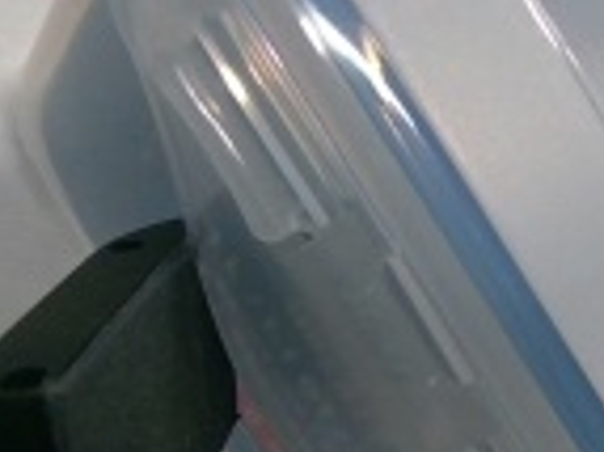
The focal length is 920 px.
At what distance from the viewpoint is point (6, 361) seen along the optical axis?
75mm

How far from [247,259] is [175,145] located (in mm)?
14

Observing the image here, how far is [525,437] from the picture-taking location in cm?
7.5

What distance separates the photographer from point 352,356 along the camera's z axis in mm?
83

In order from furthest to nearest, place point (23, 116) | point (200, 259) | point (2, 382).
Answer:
point (23, 116) → point (200, 259) → point (2, 382)

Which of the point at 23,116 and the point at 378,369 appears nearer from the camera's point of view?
the point at 378,369

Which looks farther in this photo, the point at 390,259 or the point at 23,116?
the point at 23,116

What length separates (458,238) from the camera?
0.075m

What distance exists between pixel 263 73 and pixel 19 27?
0.250 feet

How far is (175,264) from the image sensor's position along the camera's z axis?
0.091 m

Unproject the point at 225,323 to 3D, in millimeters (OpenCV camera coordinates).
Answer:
(-7, 10, 97)

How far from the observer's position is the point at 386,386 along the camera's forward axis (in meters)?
0.081

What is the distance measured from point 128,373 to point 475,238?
0.102ft

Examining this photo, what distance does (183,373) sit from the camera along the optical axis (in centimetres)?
9.1

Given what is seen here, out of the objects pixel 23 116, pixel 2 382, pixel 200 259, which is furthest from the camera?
pixel 23 116

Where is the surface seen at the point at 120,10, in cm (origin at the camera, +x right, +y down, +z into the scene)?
(-1.6, -1.9, 8.8)

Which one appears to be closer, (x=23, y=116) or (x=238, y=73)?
(x=238, y=73)

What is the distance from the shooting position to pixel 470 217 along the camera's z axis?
2.98 inches

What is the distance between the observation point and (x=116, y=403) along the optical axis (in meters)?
0.077

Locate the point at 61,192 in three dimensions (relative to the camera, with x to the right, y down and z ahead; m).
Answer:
(-0.032, -0.004, 0.136)
